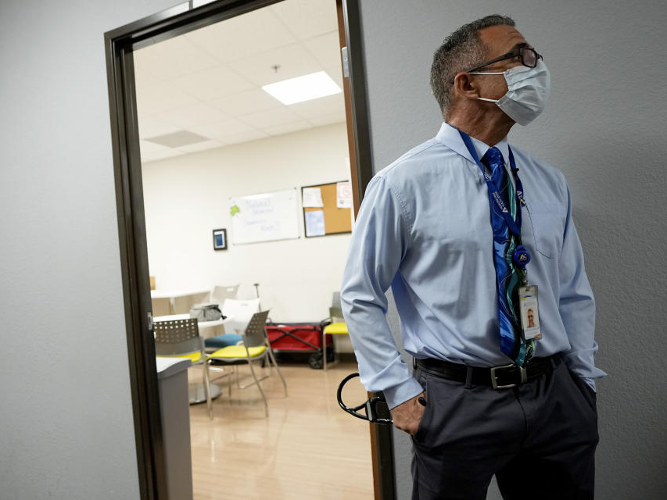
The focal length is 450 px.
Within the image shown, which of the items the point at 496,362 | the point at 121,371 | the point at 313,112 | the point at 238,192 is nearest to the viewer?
the point at 496,362

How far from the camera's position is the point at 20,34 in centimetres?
211

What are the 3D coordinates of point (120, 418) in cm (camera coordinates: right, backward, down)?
(-92, -192, 73)

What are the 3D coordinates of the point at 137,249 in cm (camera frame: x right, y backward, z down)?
(-84, -189, 0)

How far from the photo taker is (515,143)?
4.28 ft

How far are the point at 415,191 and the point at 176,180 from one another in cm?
610

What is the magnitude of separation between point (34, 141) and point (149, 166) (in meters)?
4.85

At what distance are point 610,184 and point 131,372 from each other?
187cm

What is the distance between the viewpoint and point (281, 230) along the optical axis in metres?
5.82

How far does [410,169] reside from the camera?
1030 millimetres

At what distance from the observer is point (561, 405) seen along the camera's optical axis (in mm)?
968

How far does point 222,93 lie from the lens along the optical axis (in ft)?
14.1

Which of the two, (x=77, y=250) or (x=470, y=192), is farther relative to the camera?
(x=77, y=250)

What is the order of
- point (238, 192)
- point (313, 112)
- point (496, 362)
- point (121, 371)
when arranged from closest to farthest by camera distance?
point (496, 362) < point (121, 371) < point (313, 112) < point (238, 192)

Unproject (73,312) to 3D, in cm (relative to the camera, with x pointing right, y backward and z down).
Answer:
(-118, -201, 28)

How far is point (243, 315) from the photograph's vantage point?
5.22 meters

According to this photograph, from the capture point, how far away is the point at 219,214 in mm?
6222

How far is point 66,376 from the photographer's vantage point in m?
2.04

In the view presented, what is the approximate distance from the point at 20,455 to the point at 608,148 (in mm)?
2775

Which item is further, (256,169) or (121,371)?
(256,169)

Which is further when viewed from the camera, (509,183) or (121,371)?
(121,371)

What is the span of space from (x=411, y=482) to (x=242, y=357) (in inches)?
105

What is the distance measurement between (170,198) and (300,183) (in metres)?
2.13
